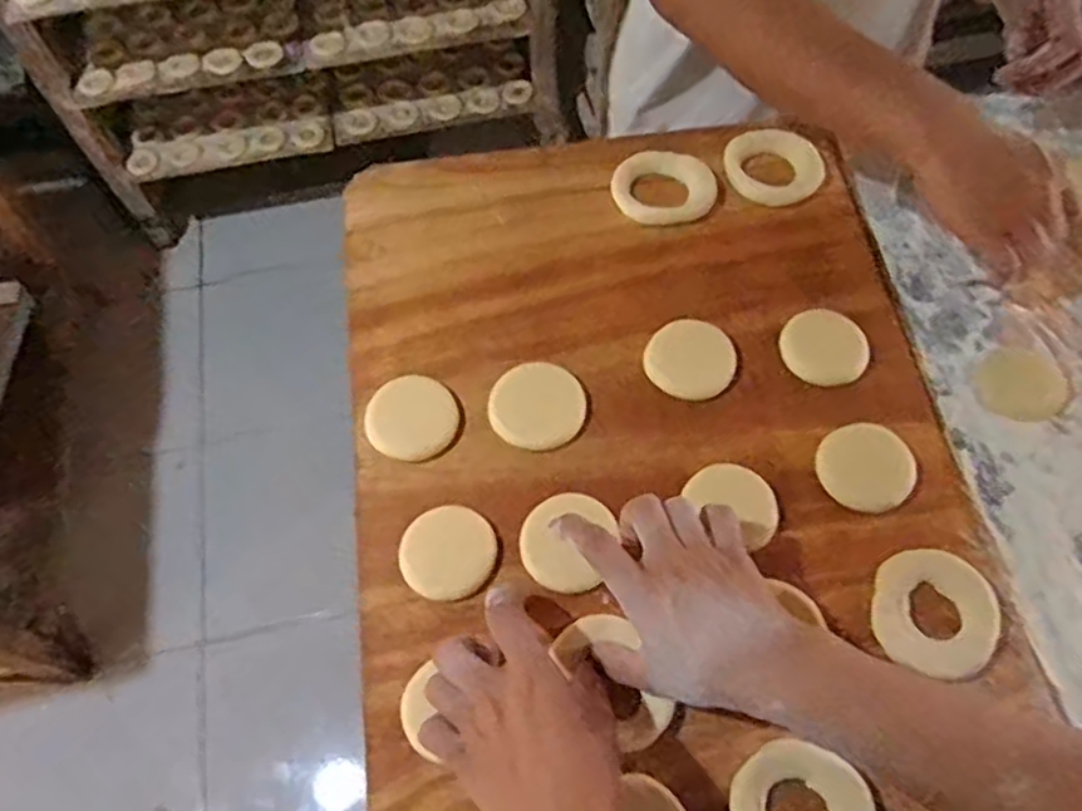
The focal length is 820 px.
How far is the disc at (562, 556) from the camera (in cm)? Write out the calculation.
Opposite edges: (568, 492), (568, 594)
Actual size ≈ 7.0 cm
Size in the image = 594 − 492 = 102 px
Distance from the camera = focal length × actual size / size in the image = 820 × 7.0 / 102 = 56.3 cm
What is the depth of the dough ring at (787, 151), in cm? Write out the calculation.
Opposite edges: (723, 167), (825, 167)
Actual size ≈ 8.6 cm
Size in the image = 825 − 723 = 102 px
Distance from the camera = focal length × actual size / size in the image = 820 × 8.6 / 102 = 69.1 cm
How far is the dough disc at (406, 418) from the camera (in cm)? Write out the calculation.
Opposite edges: (363, 419), (461, 419)
Actual size ≈ 7.2 cm
Size in the image = 461 − 363 = 98 px
Distance from the camera = focal length × actual size / size in the image = 820 × 7.2 / 98 = 60.2 cm
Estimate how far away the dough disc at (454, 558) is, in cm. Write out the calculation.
Opposite edges: (397, 551), (498, 551)
Actual size ≈ 6.9 cm
Size in the image = 498 − 397 = 101 px
Distance from the camera = focal length × actual size / size in the image = 820 × 6.9 / 101 = 56.0 cm
